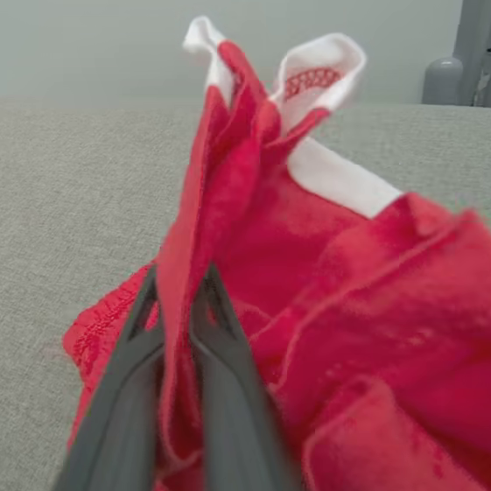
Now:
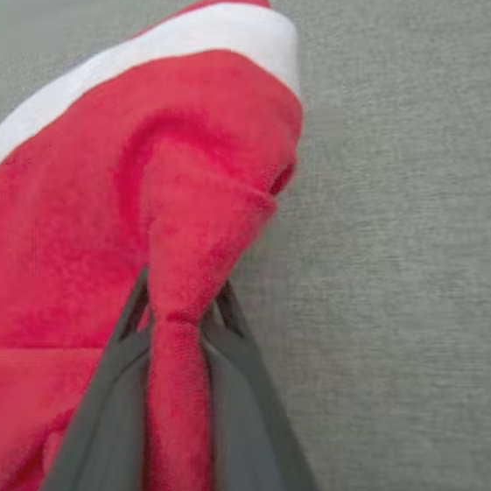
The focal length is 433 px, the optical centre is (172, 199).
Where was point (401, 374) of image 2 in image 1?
out of view
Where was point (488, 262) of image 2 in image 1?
out of view
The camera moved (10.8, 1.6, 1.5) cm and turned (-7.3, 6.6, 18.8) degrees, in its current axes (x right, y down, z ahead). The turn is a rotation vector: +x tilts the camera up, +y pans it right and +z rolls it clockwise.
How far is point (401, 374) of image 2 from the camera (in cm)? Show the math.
In image 1: out of view, so can't triangulate
Estimated depth ≈ 12.3 cm
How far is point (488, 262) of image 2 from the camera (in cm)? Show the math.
In image 1: out of view, so can't triangulate
Estimated depth ≈ 12.9 cm
